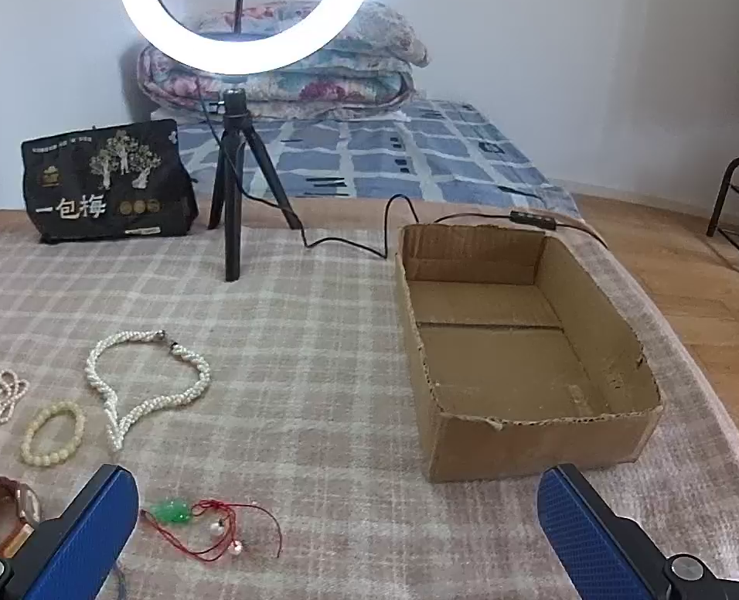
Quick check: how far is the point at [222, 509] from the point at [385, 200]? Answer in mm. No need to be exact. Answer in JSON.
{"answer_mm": 505}

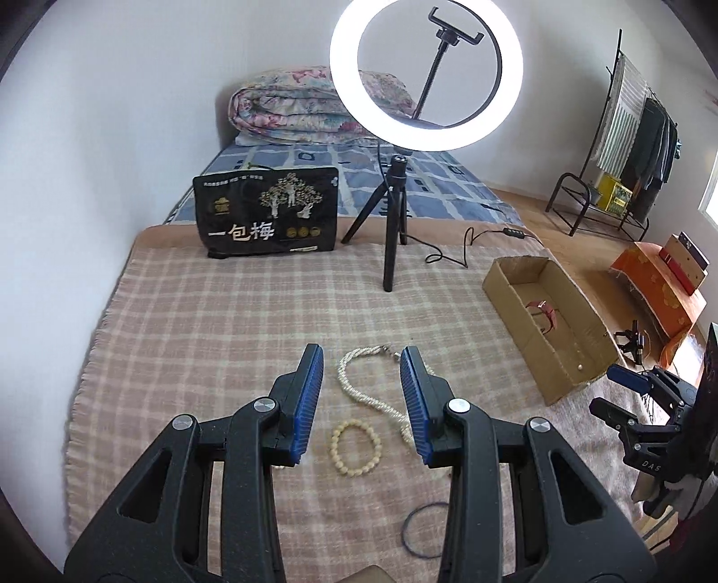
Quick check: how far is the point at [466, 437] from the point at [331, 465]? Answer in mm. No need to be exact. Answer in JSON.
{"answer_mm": 234}

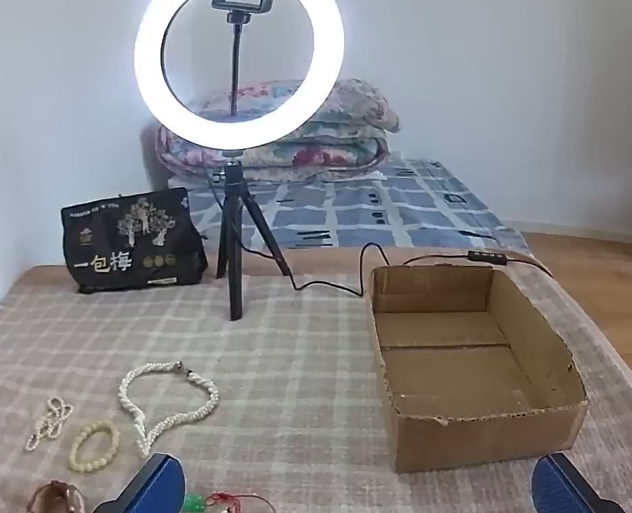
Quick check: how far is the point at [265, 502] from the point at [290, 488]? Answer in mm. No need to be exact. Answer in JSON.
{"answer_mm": 22}

